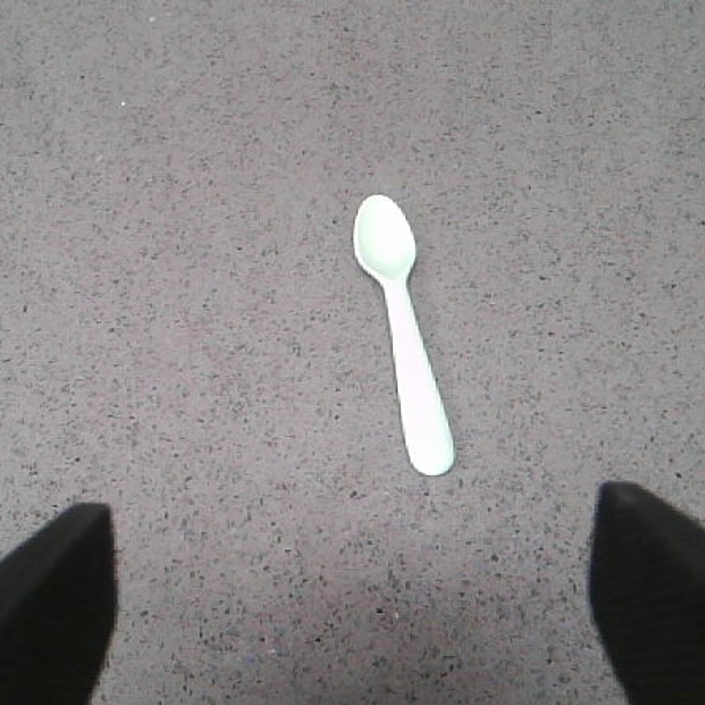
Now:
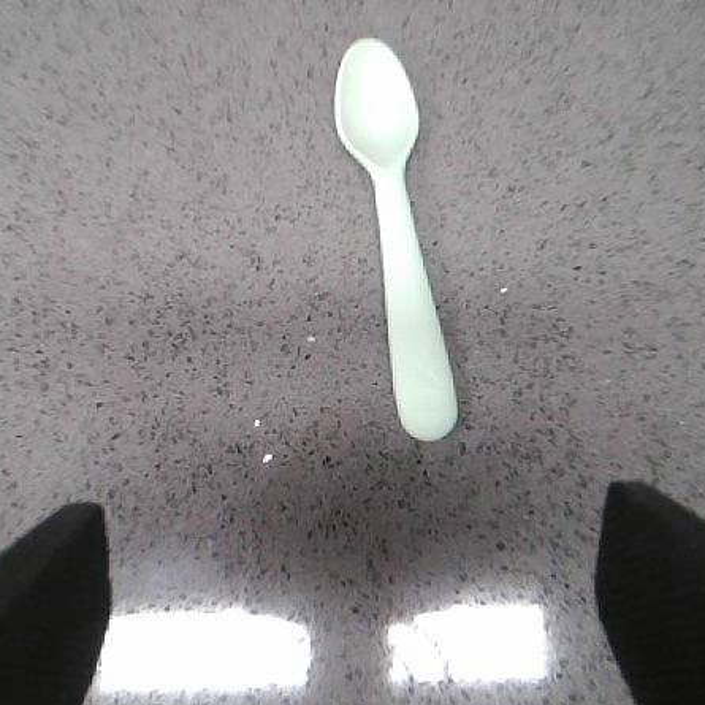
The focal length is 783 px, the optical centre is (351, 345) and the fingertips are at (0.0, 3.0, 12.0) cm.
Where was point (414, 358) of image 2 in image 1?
[419, 412]
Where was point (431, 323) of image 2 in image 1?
[432, 388]
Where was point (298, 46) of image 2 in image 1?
[326, 203]
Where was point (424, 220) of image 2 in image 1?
[423, 318]
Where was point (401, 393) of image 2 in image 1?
[410, 440]
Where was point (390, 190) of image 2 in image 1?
[397, 294]
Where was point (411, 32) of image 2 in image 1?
[408, 193]
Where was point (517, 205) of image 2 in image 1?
[493, 306]
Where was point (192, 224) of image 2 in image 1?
[248, 324]
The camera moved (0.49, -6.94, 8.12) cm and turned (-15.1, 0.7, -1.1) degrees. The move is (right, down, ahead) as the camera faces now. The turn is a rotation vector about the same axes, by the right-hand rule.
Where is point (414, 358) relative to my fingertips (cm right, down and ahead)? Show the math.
Match in image 1: (419, 412)
Lens distortion: small
Corrected for the turn = (419, 412) rotated by (15.1, -0.7, 1.1) degrees = (411, 205)
Shift in y = 205 - 358 = -153 px
Pixels from centre = 205 - 345 = -140 px
Depth = (focal length * move down - pixels from centre * move ahead) / shift = (783 * (-6.94) - (-140) * 8.12) / (-153) = (-5434.02 - (-1136.8)) / (-153) = -4297.22 / (-153) = 28.1 cm
Right of the camera = (x - centre x) * depth / focal length = (414 - 351) * 28.1 / 783 = 2.3 cm
Down from the camera = (y - centre y) * depth / focal length = (358 - 345) * 28.1 / 783 = 0.5 cm
From the fingertips = (right, down, depth) - fingertips = (2.3, 0.5, 28.1) - (0.0, 3.0, 12.0) = (2.3, -2.5, 16.1) cm
Between the fingers? no
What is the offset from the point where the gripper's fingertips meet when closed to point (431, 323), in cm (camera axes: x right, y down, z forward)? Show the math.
Match in image 1: (432, 388)
Lens distortion: small
Corrected for the turn = (432, 388) rotated by (15.1, -0.7, 1.1) degrees = (425, 181)
Shift in y = 181 - 323 = -142 px
Pixels from centre = 181 - 345 = -164 px
Depth = (focal length * move down - pixels from centre * move ahead) / shift = (783 * (-6.94) - (-164) * 8.12) / (-142) = (-5434.02 - (-1331.68)) / (-142) = -4102.34 / (-142) = 28.9 cm
Right of the camera = (x - centre x) * depth / focal length = (431 - 351) * 28.9 / 783 = 3.0 cm
Down from the camera = (y - centre y) * depth / focal length = (323 - 345) * 28.9 / 783 = -0.8 cm
From the fingertips = (right, down, depth) - fingertips = (3.0, -0.8, 28.9) - (0.0, 3.0, 12.0) = (3.0, -3.8, 16.9) cm
Between the fingers? no
